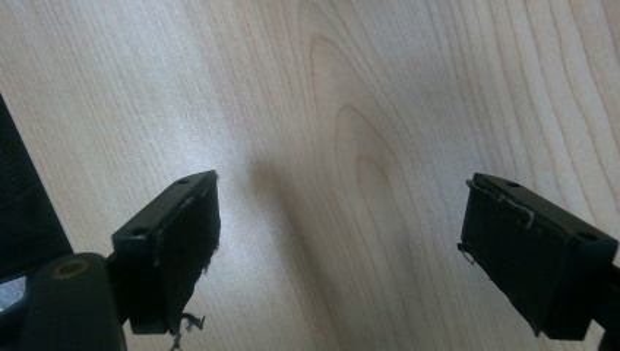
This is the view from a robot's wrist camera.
Q: What's the spatial distance between pixel 155,303 and pixel 171,250? In cm, please. Roughly is fine. Return JSON.
A: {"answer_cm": 1}
Q: What's the as-the-crow-flies distance from pixel 287,81 to pixel 379,180? In cm, please. Roughly is fine. Return JSON.
A: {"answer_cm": 5}
Q: Pixel 171,250 and pixel 379,180: which is further from the camera? Return JSON.
A: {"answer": "pixel 379,180"}
Q: Pixel 576,59 — depth? In cm, please. Roughly is fine. Return JSON.
A: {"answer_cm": 13}
Q: In this picture, how far from the camera is pixel 154,154? In cm, please. Roughly is fine. Return JSON.
A: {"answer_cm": 13}
Q: What distance separates pixel 445,89 from the camera? In cm, please. Roughly is fine. Return JSON.
A: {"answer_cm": 13}
Q: What depth would a depth sensor at the camera report for pixel 155,303? In cm, please. Roughly is fine. Return JSON.
A: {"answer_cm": 7}
